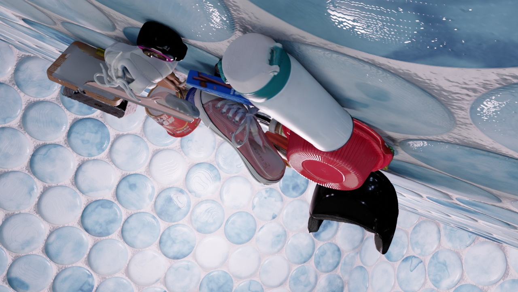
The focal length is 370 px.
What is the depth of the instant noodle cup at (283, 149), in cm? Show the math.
Edge pixels: (275, 132), (308, 179)
Real span across the line of sight ≈ 13.6 cm
Span in the image = √((308 - 275)² + (179 - 132)²) = 57 px
Distance = focal length × real span / span in the image = 370 × 13.6 / 57 = 88.3 cm
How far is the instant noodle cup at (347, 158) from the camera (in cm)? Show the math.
Edge pixels: (287, 161), (391, 150)
Real span across the line of sight ≈ 17.7 cm
Span in the image = √((391 - 287)² + (161 - 150)²) = 105 px
Distance = focal length × real span / span in the image = 370 × 17.7 / 105 = 62.4 cm
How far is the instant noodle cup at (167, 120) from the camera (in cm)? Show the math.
Edge pixels: (149, 91), (190, 133)
Real span across the line of sight ≈ 16.0 cm
Span in the image = √((190 - 149)² + (133 - 91)²) = 59 px
Distance = focal length × real span / span in the image = 370 × 16.0 / 59 = 100.3 cm
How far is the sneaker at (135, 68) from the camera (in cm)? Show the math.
Edge pixels: (105, 49), (167, 76)
Real span across the line of sight ≈ 11.8 cm
Span in the image = √((167 - 105)² + (76 - 49)²) = 68 px
Distance = focal length × real span / span in the image = 370 × 11.8 / 68 = 64.2 cm
